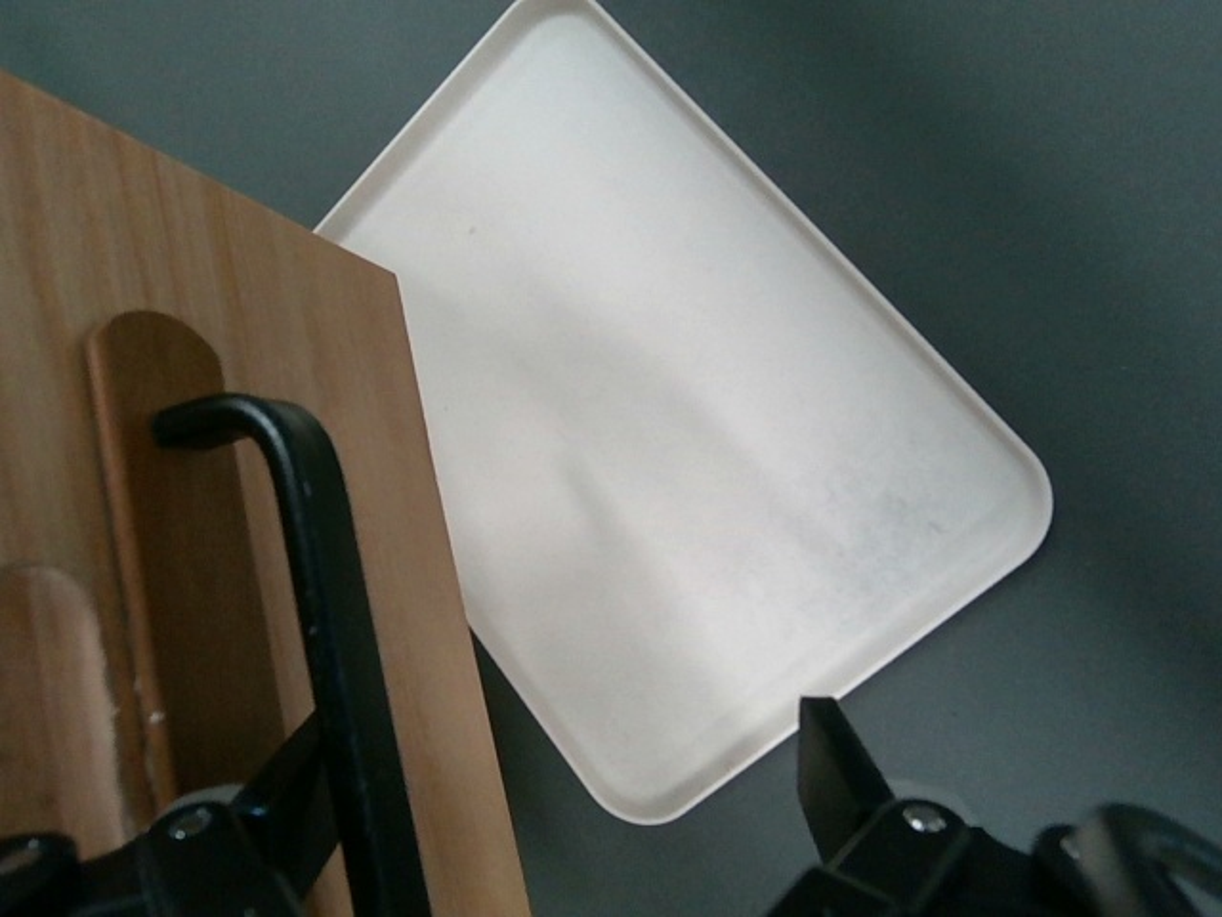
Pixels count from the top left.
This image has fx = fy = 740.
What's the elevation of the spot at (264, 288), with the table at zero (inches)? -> About 8.5 inches
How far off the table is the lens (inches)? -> About 14.5 inches
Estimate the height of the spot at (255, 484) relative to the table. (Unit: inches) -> About 9.3 inches
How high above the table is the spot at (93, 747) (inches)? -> About 11.0 inches
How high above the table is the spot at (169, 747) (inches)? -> About 10.7 inches
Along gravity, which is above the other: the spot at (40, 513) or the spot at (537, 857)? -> The spot at (40, 513)
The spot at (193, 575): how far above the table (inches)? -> About 10.2 inches
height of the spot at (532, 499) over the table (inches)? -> About 0.0 inches
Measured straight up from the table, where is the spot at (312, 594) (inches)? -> About 10.5 inches
